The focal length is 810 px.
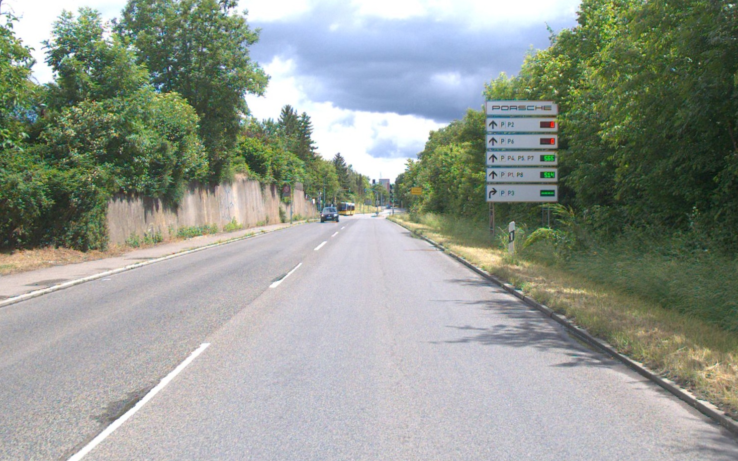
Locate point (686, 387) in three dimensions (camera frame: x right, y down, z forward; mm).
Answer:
(2623, 1237, 6684)

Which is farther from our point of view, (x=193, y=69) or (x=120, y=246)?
(x=193, y=69)

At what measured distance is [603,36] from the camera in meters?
27.3

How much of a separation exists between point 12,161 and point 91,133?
2538 millimetres

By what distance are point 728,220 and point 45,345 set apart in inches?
532

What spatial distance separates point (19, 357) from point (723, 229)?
538 inches

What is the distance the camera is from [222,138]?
41577mm

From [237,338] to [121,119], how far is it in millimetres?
17303

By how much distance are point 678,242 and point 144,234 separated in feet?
64.0

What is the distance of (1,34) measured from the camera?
2180 cm

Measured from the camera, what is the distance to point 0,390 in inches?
290

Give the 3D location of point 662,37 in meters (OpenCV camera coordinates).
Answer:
(5.92, -3.72, 16.12)

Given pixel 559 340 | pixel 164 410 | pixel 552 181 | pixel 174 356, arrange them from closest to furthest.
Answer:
pixel 164 410, pixel 174 356, pixel 559 340, pixel 552 181

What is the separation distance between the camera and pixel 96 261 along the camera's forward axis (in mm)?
23132

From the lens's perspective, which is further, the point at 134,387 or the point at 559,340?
the point at 559,340

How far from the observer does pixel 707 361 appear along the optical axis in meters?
7.29

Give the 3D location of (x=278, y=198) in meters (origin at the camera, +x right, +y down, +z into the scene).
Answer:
(-8.27, -2.78, 74.43)

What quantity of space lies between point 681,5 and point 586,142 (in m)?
8.09

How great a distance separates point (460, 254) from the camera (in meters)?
24.1

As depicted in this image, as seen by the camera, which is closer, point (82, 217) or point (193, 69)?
point (82, 217)

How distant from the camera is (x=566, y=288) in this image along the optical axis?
13.2 m

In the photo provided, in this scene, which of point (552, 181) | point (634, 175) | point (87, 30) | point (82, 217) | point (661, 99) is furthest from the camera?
point (552, 181)

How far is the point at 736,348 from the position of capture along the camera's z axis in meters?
8.39
